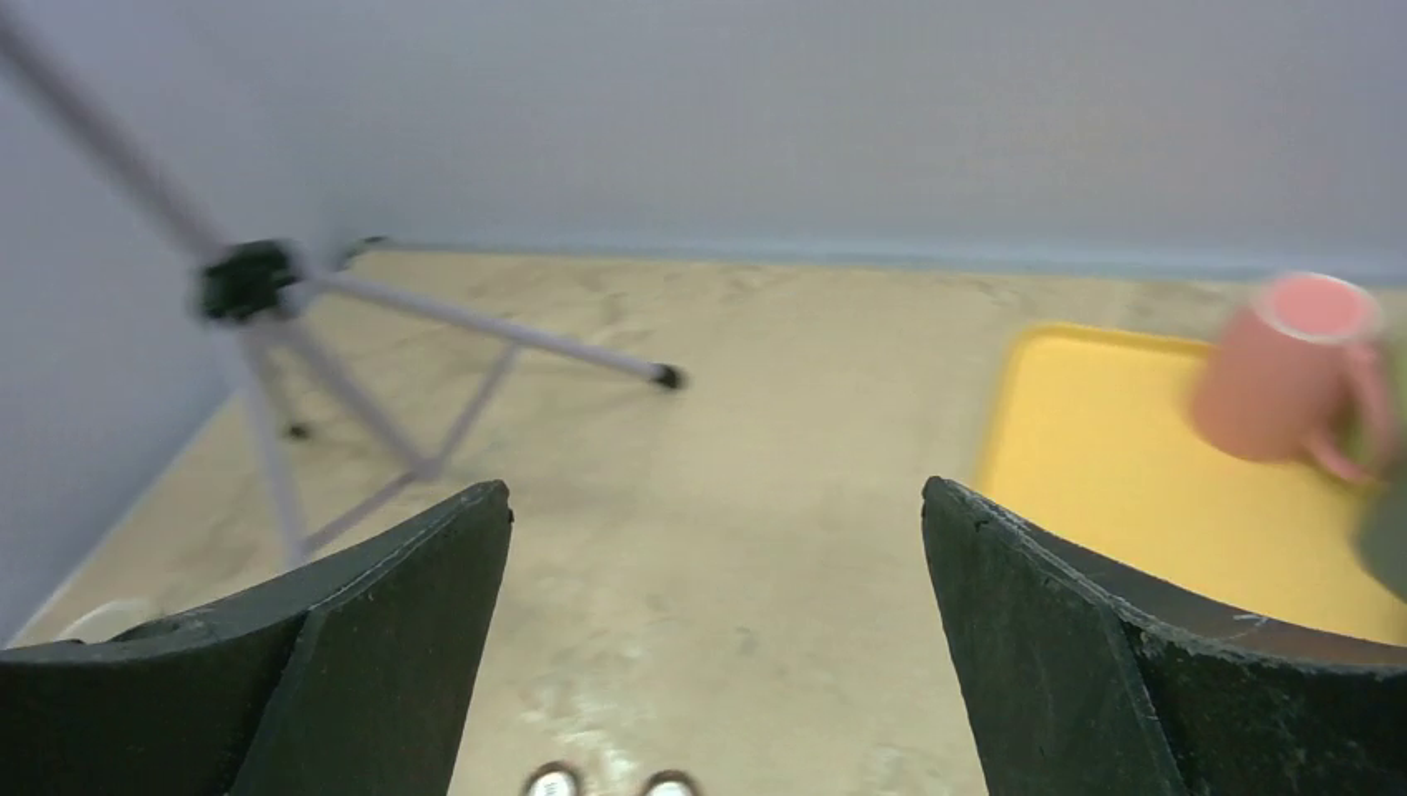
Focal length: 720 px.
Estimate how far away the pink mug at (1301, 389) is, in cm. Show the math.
True span ~ 11.6 cm
Endpoints: (1287, 459), (1326, 276)
Span in the image = sqrt((1326 - 1287)**2 + (459 - 276)**2) = 187 px
Distance = focal length * true span / span in the image = 720 * 11.6 / 187 = 44.7 cm
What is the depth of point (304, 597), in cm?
8.4
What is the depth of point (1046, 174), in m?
0.582
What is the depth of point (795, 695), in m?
0.441
